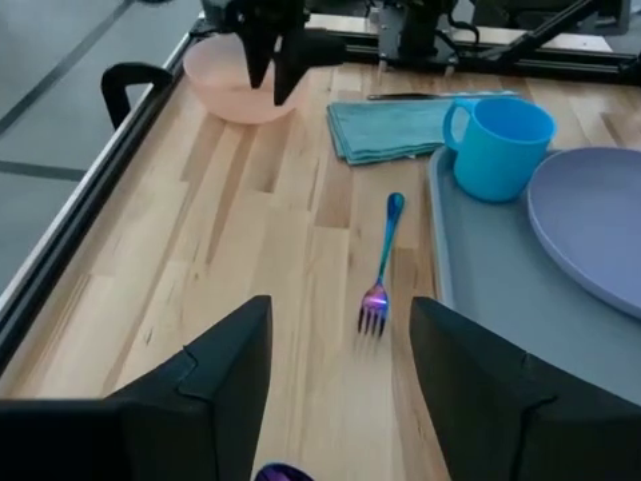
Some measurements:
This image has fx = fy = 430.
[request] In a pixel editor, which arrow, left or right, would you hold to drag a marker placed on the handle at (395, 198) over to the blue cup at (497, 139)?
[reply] right
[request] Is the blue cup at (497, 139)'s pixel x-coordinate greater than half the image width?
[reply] yes
